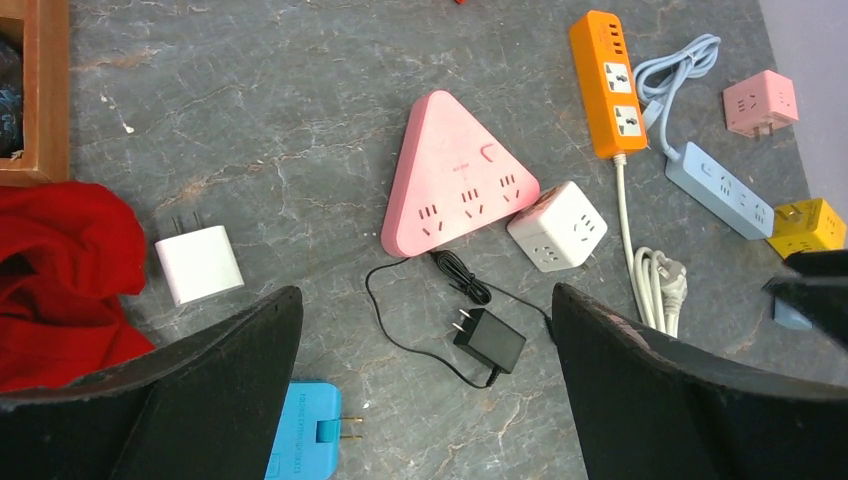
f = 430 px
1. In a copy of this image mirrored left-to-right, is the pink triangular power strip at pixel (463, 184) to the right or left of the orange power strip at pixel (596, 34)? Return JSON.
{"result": "right"}
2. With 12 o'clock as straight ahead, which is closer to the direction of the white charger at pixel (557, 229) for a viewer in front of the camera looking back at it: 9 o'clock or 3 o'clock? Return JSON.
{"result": "9 o'clock"}
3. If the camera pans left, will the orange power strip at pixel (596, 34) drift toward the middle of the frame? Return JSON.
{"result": "no"}
